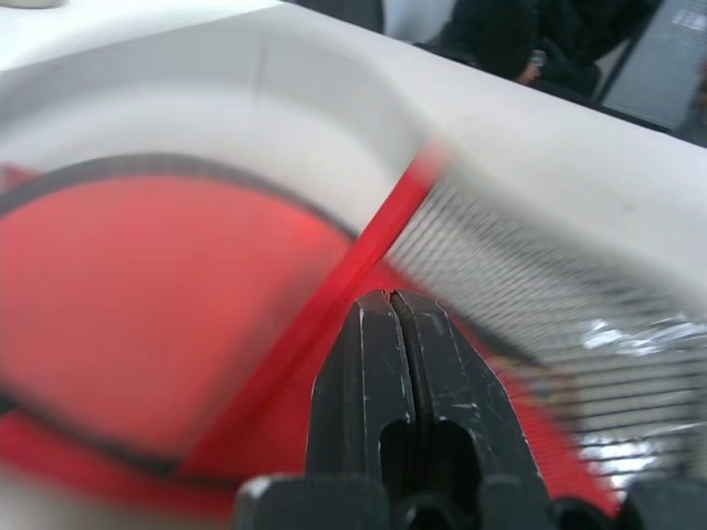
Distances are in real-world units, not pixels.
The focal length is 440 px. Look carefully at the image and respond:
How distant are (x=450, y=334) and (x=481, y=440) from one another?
20 mm

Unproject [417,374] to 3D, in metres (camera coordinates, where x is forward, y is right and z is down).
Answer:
(0.067, 0.010, 0.017)

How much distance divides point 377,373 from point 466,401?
0.045ft

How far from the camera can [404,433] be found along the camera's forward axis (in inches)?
2.38

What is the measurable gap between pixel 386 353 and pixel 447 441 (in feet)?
0.053

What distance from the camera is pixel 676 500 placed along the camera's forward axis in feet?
0.164

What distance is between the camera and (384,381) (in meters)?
0.065

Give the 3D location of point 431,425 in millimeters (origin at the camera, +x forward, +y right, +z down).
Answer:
(61, 11, 22)

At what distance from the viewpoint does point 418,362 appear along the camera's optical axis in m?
0.069

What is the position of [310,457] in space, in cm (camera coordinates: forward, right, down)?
(6.1, -0.6, 2.7)

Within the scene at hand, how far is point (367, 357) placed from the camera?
68 millimetres

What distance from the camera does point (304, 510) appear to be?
50mm

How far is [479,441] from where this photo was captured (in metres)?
0.059

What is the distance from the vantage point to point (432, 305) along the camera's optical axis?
84mm

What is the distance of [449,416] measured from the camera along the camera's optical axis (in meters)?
0.061
